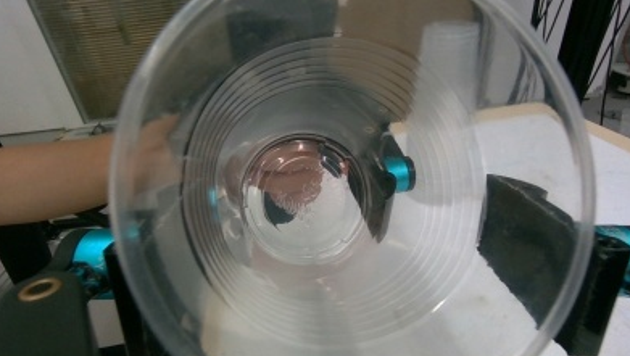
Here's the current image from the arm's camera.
### What's the range from the camera to the point at (614, 219) in cm?
approximately 34.2 centimeters

### Please tell me whether the point at (555, 34) or the point at (625, 74) is farther from the camera.
the point at (625, 74)

### Can you tell how far the point at (165, 8) is from the camera in cm?
approximately 210.4 centimeters

### camera distance: the point at (622, 197) less than the point at (16, 273)? (yes/no)
yes

### Check whether the distance from the camera to the point at (50, 79) exceeds 150 centimeters. (yes/no)
yes

